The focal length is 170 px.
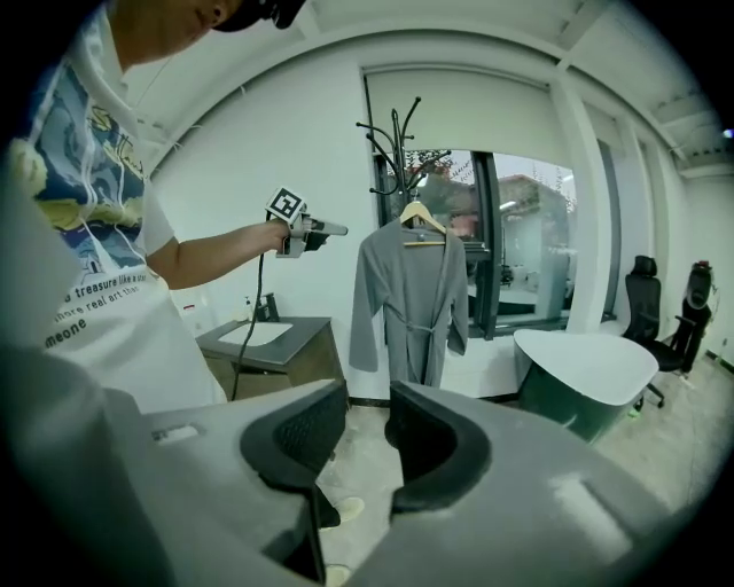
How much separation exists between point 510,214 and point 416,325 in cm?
109.5

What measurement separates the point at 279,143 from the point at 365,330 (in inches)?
48.91

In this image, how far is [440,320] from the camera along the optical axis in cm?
65.0

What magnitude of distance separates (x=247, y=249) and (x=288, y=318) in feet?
2.485

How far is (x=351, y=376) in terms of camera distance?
108.9 centimetres

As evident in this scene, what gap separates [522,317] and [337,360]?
4.905 ft

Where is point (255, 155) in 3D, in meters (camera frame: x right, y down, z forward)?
(-0.763, -0.933, 0.863)

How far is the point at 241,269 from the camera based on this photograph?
1.042 metres

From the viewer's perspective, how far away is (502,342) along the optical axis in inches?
41.74

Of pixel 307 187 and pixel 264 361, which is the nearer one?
pixel 264 361

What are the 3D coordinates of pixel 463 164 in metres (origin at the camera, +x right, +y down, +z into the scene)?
(0.648, -0.869, 0.922)

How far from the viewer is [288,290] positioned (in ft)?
3.313

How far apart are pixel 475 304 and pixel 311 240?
1287 mm

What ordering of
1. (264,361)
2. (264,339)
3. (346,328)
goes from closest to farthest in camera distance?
(264,361)
(264,339)
(346,328)

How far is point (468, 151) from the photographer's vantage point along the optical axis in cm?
89.4

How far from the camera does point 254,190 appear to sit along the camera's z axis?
2.996 ft

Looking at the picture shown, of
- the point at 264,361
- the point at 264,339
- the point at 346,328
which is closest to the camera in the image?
the point at 264,361

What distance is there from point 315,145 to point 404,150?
580 mm

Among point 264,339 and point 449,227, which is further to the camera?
point 449,227

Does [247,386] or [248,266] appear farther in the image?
[248,266]

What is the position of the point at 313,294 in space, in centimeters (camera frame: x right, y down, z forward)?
(-31.8, 0.7, 99.0)

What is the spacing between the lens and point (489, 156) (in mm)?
811

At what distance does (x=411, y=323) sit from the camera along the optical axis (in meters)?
0.632
